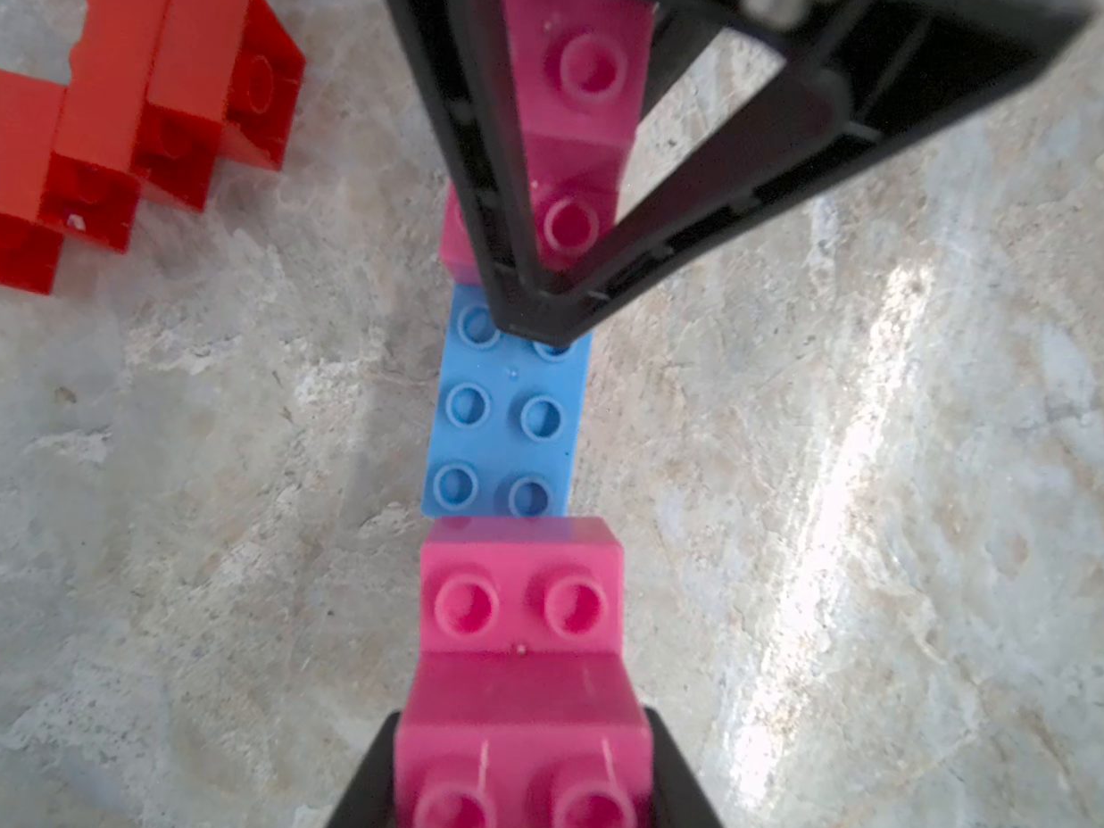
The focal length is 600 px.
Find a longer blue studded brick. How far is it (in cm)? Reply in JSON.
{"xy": [502, 452], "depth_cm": 12.3}
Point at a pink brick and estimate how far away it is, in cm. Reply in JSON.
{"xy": [519, 578], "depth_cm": 9.0}
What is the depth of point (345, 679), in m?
0.168
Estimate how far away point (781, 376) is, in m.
0.164
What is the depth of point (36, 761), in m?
0.172
